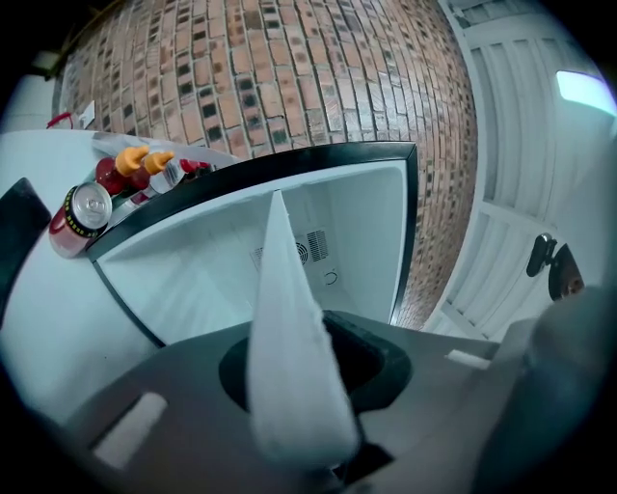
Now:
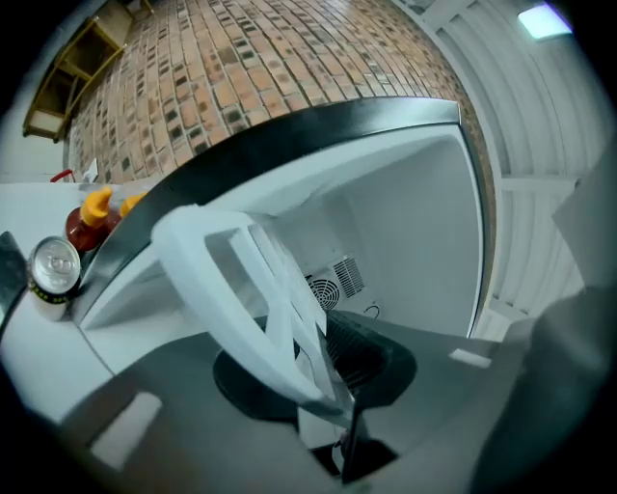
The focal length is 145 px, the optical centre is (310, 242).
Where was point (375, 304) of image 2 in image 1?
[334, 271]
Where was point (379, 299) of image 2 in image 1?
[338, 268]
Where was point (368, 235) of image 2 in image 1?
[338, 216]
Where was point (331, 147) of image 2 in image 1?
[313, 172]
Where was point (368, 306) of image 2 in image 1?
[329, 272]
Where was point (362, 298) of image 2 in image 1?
[325, 264]
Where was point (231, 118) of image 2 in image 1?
[243, 85]
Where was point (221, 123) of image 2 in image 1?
[232, 88]
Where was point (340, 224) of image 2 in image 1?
[319, 202]
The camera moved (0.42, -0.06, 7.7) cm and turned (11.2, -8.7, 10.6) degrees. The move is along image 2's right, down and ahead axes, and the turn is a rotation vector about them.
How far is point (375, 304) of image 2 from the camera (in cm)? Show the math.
Same point in image 1: (334, 271)
Lens distortion: too large to triangulate
Depth by eye ≈ 32.1 cm
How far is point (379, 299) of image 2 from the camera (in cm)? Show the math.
Same point in image 1: (338, 268)
Lens distortion: too large to triangulate
Depth by eye ≈ 32.0 cm
